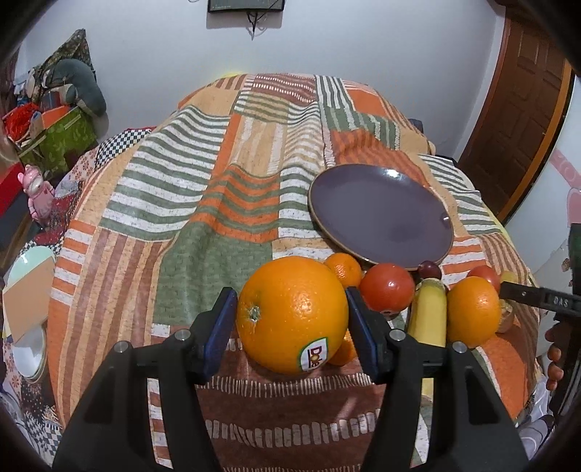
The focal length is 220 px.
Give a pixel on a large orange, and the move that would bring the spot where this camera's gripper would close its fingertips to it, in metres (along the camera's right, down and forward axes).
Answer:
(291,304), offset (0.000, -0.005, -0.041)

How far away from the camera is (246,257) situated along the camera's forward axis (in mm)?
210

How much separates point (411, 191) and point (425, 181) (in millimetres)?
75

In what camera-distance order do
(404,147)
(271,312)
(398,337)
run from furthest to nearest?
(404,147) → (271,312) → (398,337)

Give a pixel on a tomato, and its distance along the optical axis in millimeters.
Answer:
[387, 289], 156 millimeters

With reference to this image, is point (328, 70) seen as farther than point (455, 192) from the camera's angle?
Yes

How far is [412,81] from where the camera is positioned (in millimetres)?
1163

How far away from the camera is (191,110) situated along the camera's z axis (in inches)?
13.48

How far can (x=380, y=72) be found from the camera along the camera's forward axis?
1115mm

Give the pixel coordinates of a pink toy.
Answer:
(36, 196)

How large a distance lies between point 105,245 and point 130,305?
9.2cm

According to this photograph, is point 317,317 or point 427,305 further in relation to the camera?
point 427,305

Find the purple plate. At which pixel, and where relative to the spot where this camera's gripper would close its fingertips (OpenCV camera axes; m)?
(381,214), offset (0.113, -0.059, 0.135)

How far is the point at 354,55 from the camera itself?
1.015 meters

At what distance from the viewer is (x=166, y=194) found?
0.252 m

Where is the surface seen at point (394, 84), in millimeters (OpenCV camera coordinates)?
(723, -1052, 1187)

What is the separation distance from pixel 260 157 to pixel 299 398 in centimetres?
31.7

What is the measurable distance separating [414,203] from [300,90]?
0.436 metres

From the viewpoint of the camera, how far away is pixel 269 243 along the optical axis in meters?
0.226

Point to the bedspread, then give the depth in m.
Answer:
[218, 203], 0.230 m

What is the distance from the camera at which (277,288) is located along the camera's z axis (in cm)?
9.5

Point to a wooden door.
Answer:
(527, 126)

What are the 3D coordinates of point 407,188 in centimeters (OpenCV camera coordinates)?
(17.4, -6.8, 29.7)
